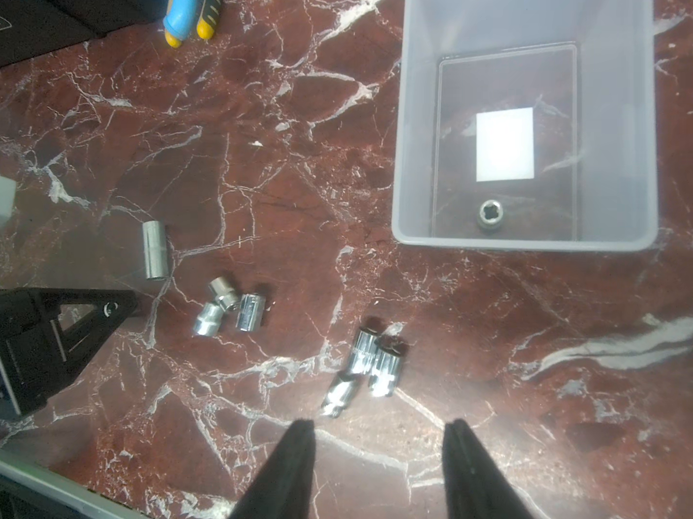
compared to the white label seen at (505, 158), the short socket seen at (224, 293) is more to the left in this shot.
Considering only the image's vertical axis, the way the short socket lies from the white label is down.
